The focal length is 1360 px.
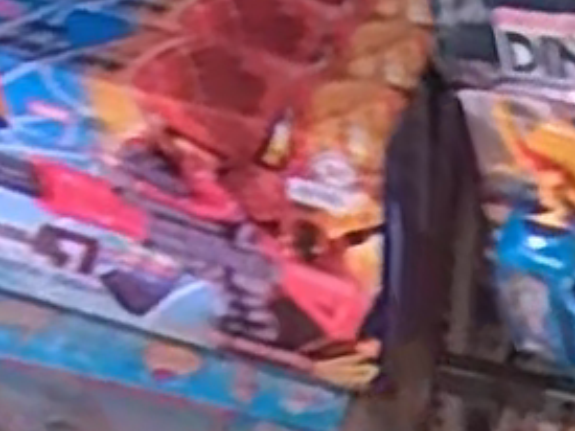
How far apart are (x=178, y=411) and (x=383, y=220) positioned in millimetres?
217

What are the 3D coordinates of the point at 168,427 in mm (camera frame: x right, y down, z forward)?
(-72, 129, 840)

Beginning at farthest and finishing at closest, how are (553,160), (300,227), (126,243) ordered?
1. (126,243)
2. (300,227)
3. (553,160)

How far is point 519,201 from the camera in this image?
25.43 inches

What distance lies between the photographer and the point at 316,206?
67.6 centimetres

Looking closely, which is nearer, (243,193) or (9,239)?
(243,193)

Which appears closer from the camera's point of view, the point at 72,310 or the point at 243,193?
the point at 243,193

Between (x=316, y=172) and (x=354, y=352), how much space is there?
13.1cm

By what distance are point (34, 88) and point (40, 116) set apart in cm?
1.6

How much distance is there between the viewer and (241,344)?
78.3 cm

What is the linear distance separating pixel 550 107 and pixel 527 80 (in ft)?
0.054

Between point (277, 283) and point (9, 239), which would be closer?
point (277, 283)

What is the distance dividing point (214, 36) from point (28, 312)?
25.1cm

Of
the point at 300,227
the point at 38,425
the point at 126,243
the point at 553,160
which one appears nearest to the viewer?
the point at 553,160

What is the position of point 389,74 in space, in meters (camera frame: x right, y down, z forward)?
(0.050, -0.069, 0.665)

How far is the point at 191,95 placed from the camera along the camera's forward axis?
67.7cm

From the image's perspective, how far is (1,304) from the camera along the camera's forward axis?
849 mm

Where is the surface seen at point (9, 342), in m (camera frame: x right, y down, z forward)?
(-0.168, 0.076, 0.840)

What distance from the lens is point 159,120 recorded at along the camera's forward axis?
0.675 metres

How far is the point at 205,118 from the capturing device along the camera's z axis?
26.14 inches

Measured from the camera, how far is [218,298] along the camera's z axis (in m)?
0.765

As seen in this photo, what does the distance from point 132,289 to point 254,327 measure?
77mm

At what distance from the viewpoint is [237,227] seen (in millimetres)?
712
